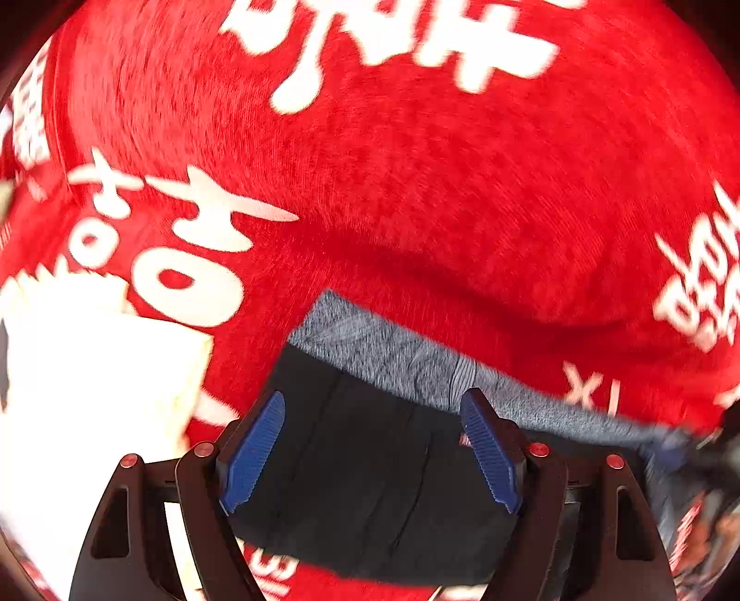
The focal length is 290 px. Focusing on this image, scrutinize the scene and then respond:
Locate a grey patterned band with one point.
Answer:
[407,365]

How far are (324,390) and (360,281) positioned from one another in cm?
9.0

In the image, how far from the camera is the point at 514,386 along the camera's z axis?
22.4 centimetres

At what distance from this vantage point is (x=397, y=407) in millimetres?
199

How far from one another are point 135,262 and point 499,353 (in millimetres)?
360

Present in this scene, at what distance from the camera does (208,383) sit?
0.185 metres

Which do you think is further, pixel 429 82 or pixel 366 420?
pixel 366 420

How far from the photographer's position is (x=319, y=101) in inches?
4.70

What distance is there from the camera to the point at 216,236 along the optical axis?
8.84 inches

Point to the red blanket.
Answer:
(416, 208)

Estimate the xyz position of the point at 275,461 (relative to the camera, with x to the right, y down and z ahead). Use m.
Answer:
(-0.063, 0.100, 0.167)

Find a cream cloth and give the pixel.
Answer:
(93, 384)

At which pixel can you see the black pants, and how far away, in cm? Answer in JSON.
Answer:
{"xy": [370, 467], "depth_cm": 17.3}

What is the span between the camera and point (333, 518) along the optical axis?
0.155 metres

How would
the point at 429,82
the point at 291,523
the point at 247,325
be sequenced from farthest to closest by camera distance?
1. the point at 247,325
2. the point at 291,523
3. the point at 429,82

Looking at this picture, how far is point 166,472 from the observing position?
0.062 meters

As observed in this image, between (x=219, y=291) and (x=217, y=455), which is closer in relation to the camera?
(x=217, y=455)

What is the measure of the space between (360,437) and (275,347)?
90 millimetres

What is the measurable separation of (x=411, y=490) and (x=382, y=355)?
4.07 inches

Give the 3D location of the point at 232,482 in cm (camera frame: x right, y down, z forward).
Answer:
(-3.9, 4.9, 6.4)

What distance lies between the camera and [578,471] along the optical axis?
0.062 meters
